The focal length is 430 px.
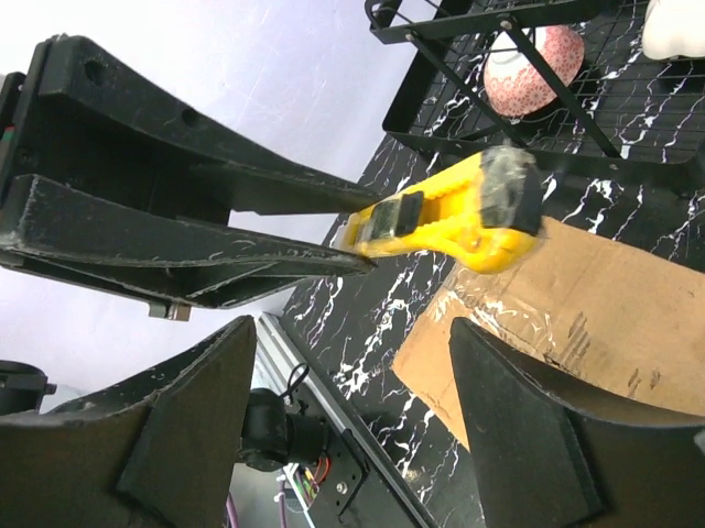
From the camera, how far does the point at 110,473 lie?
0.202 ft

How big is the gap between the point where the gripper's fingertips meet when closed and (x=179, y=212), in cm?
8.9

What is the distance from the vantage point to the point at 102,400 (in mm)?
77

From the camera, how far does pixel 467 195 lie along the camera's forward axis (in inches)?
4.39

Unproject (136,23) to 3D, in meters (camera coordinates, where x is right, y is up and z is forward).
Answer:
(-0.295, 0.328, 0.570)

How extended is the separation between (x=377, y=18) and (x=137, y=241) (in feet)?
1.008

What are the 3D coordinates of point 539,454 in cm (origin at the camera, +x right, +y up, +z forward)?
(3.3, -3.3, 7.7)

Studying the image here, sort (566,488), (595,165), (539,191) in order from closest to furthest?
(566,488) → (539,191) → (595,165)

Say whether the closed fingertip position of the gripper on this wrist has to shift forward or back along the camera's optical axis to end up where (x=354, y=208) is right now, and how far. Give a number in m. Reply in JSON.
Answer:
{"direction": "forward", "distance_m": 0.038}

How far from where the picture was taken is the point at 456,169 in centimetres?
11.8

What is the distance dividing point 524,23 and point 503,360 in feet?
0.807

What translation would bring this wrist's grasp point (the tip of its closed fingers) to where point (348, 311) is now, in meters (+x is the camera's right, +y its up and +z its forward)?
(-0.011, -0.046, 0.510)

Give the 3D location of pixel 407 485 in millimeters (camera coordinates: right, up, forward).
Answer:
(57, -245, 484)

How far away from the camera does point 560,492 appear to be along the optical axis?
0.069m

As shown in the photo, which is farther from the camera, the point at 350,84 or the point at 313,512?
the point at 350,84

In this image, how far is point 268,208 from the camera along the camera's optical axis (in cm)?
19.9

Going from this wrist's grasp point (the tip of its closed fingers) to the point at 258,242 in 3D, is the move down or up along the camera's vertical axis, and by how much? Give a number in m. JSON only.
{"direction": "up", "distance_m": 0.029}

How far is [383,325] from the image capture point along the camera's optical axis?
596mm

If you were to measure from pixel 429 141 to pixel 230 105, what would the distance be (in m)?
0.321

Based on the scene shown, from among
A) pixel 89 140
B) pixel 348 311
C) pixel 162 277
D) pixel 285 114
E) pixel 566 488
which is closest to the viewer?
pixel 566 488

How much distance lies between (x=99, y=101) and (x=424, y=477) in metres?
0.467

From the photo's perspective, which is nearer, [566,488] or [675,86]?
[566,488]

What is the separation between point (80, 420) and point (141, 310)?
0.743 metres

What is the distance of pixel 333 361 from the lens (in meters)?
0.648

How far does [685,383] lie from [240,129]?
659 millimetres

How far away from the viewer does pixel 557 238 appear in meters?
0.260

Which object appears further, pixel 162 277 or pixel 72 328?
pixel 72 328
